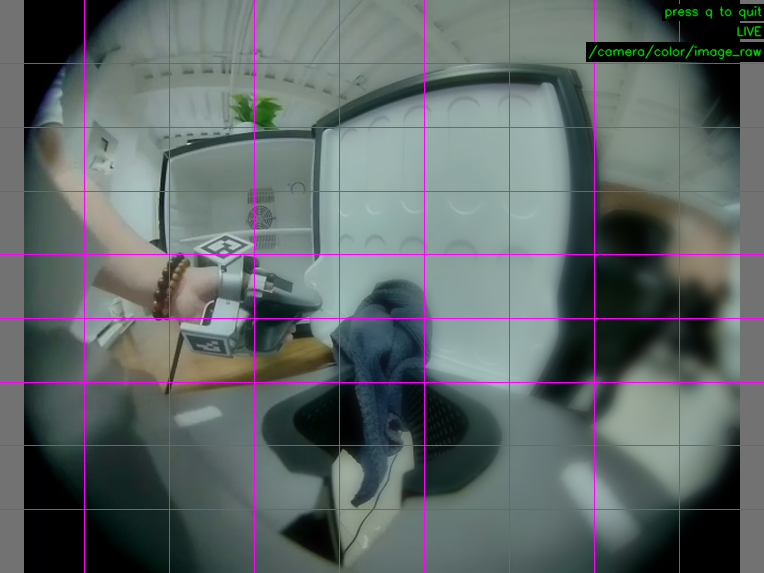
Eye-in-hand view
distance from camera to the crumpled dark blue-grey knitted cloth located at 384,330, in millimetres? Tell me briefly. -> 99 mm, roughly.
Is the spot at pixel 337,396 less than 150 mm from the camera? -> yes
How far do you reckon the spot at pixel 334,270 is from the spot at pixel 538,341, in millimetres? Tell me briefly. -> roughly 320 mm
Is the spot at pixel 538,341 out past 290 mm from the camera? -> no
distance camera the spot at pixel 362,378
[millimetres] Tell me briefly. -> 85 mm or so.
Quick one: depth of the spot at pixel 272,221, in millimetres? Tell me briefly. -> Roughly 460 mm from the viewpoint.
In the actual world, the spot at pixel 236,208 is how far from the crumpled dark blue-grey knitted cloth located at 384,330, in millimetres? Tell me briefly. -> Straight line: 626 mm.
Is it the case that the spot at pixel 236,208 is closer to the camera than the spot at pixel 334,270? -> no
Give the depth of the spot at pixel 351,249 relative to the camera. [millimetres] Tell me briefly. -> 272 mm, roughly.
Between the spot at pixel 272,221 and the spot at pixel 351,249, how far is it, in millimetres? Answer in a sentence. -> That's roughly 381 mm.
